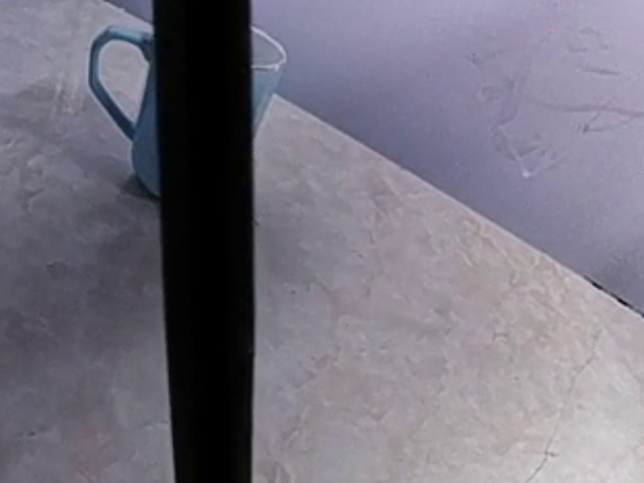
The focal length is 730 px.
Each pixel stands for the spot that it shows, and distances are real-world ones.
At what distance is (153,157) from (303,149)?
0.617ft

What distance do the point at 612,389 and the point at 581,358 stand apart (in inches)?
1.32

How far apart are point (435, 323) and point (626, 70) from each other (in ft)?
1.06

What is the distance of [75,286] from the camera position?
37.8 cm

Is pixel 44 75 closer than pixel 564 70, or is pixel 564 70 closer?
pixel 44 75

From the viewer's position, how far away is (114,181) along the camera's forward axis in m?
0.47

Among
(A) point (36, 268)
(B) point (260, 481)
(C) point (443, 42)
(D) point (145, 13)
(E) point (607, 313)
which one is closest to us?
(B) point (260, 481)

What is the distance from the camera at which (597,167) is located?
0.67m

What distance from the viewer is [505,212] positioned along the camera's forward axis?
72.0 centimetres

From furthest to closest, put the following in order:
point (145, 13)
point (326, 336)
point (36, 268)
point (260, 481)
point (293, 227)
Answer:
1. point (145, 13)
2. point (293, 227)
3. point (326, 336)
4. point (36, 268)
5. point (260, 481)

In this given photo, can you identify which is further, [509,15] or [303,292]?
[509,15]

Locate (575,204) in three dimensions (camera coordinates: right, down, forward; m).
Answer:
(0.250, -0.033, 0.689)

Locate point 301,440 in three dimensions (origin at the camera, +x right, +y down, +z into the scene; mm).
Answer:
(-9, 100, 357)

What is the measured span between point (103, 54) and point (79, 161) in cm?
18.5

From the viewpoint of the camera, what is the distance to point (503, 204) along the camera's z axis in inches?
28.29

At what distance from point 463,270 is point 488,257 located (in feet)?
0.14

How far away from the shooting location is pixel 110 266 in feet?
1.32

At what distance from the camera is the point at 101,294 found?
38.1 cm

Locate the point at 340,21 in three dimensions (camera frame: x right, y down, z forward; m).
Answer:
(0.022, -0.220, 0.712)

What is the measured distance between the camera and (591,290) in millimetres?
614

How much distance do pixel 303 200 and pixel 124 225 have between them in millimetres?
155

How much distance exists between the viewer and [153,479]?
303mm
